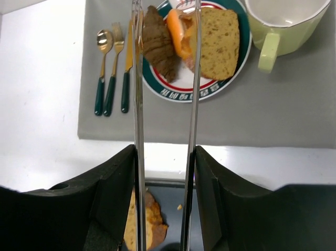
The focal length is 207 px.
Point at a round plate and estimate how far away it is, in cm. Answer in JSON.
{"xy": [181, 94], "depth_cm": 34.9}
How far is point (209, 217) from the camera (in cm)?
8.4
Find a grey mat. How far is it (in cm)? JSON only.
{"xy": [236, 115], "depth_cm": 32.3}
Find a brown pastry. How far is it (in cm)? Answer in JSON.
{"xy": [158, 44], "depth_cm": 32.5}
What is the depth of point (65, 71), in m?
0.50
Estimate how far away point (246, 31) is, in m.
0.31
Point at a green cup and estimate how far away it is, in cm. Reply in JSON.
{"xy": [283, 27], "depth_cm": 20.9}
